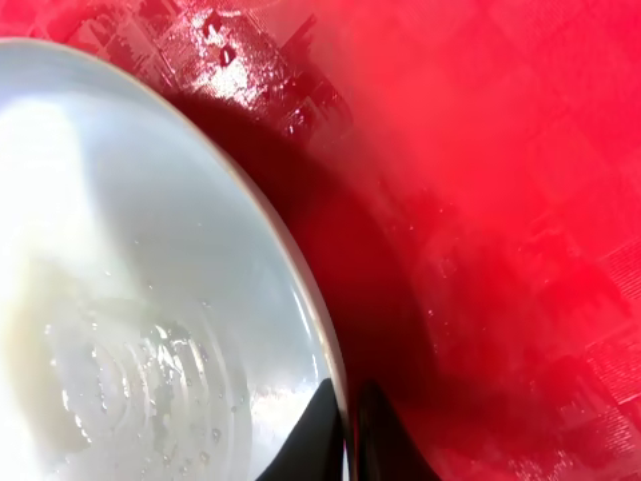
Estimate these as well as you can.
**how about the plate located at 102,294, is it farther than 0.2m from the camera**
No

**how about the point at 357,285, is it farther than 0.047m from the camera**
Yes

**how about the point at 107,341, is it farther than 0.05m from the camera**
Yes

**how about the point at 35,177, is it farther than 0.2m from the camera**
No

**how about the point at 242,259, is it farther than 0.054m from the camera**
Yes

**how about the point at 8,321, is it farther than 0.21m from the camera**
No

